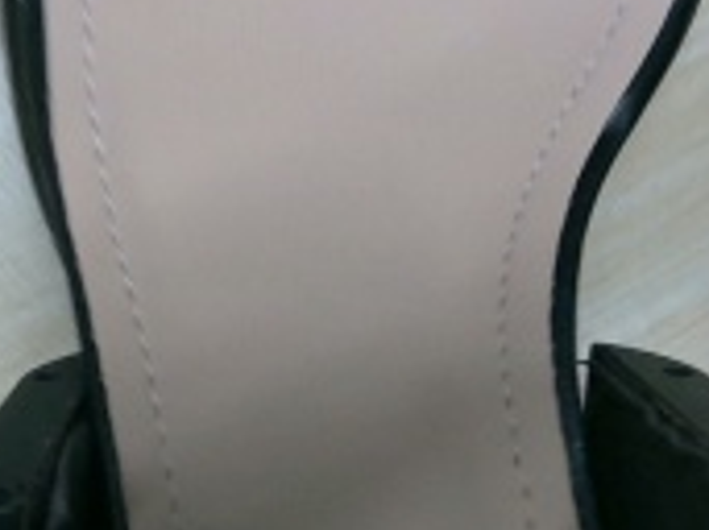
Input: Find the real distance, not the image one, between the spot at (607, 411) and the spot at (424, 407).
a: 67 mm b: 18 mm c: 35 mm
Output: b
Input: Please tell me the depth of the spot at (242, 60) as seen from the camera.
a: 21 mm b: 55 mm c: 34 mm d: 88 mm
Output: d
Input: What is the depth value of the spot at (458, 72)?
a: 94 mm b: 165 mm c: 53 mm
Output: a
Input: Distance of the spot at (358, 130) from the lens?
a: 157 mm b: 481 mm c: 275 mm d: 90 mm
Output: d
Input: distance from the spot at (358, 130) to the spot at (362, 262)?
a: 13 mm b: 29 mm
Output: a
